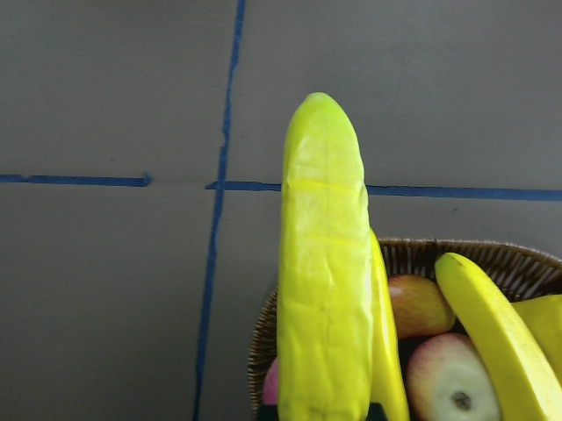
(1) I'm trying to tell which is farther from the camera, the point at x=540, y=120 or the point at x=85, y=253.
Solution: point at x=85, y=253
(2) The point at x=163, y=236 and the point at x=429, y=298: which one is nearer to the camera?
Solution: point at x=429, y=298
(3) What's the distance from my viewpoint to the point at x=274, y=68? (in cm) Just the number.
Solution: 46.3
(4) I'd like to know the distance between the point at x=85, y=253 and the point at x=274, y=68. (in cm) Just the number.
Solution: 30.6
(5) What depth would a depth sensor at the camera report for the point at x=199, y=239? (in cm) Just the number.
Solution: 44.4
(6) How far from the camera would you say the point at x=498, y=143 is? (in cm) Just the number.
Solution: 39.3
